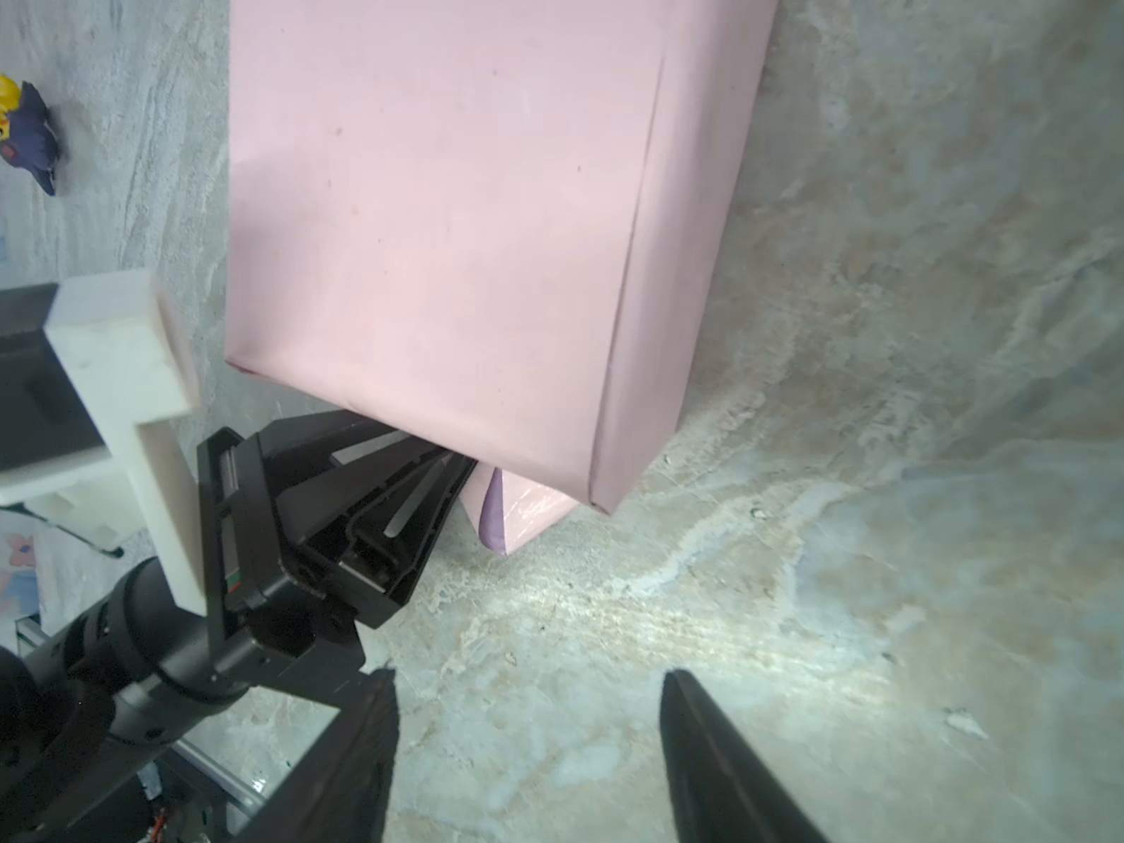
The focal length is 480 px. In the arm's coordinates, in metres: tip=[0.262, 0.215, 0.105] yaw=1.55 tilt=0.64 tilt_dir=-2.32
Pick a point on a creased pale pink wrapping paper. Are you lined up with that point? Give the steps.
Creased pale pink wrapping paper: at (446, 220)
Going straight down, the gripper lands at: (661, 558)
Offset right in the image: about -0.039 m
Offset up in the image: about 0.098 m
Image right, in the arm's axes = (cos(yaw), sin(yaw)) = (cos(1.55), sin(1.55)) = (0.021, 1.000)
Image up, in the arm's axes = (-sin(yaw), cos(yaw)) = (-1.000, 0.021)
Move = offset right * image right + offset up * image up = -0.039 * (0.021, 1.000) + 0.098 * (-1.000, 0.021) = (-0.099, -0.037) m
Target = tip + move = (0.262, 0.215) + (-0.099, -0.037) = (0.163, 0.178) m
Distance to move = sqrt((-0.099)^2 + (-0.037)^2) = 0.106 m
Lined up (within 0.02 m)? 0.106 >= 0.02, so no
